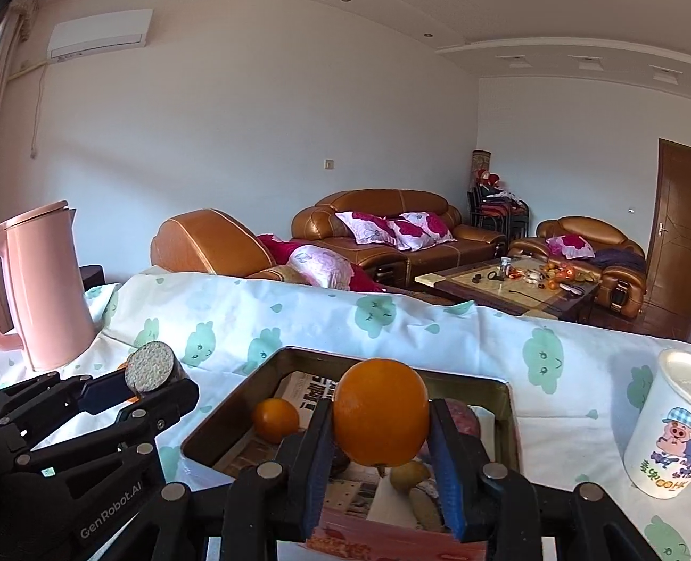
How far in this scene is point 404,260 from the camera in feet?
7.696

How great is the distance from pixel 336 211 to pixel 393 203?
2.223 feet

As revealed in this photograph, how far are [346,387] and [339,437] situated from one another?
0.057 ft

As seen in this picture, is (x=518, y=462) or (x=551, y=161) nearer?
(x=518, y=462)

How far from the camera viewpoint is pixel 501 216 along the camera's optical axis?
357.4cm

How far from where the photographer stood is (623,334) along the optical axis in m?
0.259

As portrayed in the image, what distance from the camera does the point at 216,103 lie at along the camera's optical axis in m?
2.091

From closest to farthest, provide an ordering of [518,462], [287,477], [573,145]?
[287,477] → [518,462] → [573,145]

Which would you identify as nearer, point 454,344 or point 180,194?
point 454,344

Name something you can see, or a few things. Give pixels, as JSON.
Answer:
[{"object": "tin box", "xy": [508, 431]}]

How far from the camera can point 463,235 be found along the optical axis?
10.916 feet

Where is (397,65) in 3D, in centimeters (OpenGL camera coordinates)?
(49.3, 241.1, -302.9)

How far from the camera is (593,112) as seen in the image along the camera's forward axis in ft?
9.285

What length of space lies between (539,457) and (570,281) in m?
1.973

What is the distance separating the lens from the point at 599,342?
0.836 ft

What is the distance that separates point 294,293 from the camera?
36.7cm

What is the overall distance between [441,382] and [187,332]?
301 millimetres

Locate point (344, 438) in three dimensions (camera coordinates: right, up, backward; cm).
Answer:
(-0.1, -5.1, -9.8)
